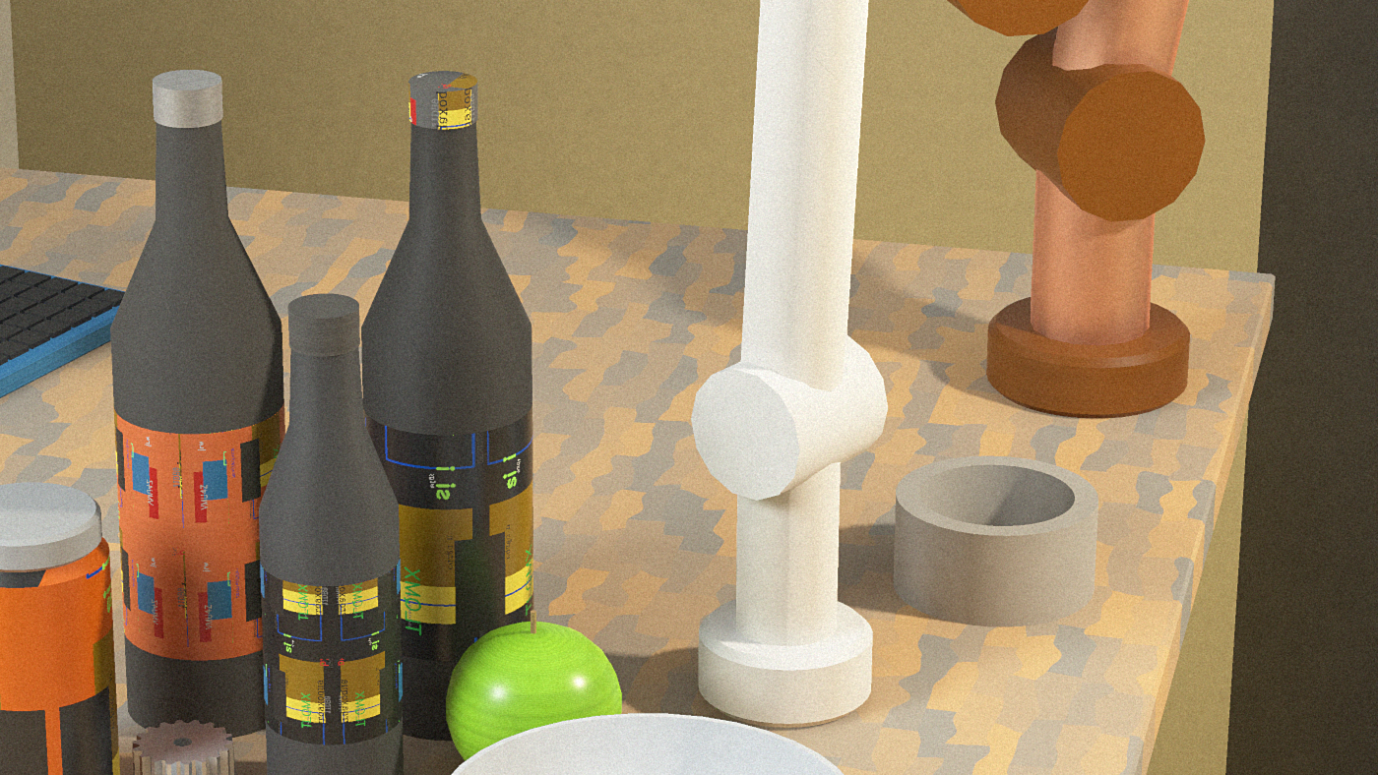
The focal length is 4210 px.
What depth would a depth sensor at the camera report for the bottle at (194, 434)?
185 cm
Give the 3D distance separating the point at (538, 640) and the bottle at (194, 434).
18 cm
Length of the straight line joining the point at (255, 625) and the point at (412, 686)?
8 cm
Is the gap between the camera and the point at (396, 315) smaller than 500 cm?
Yes
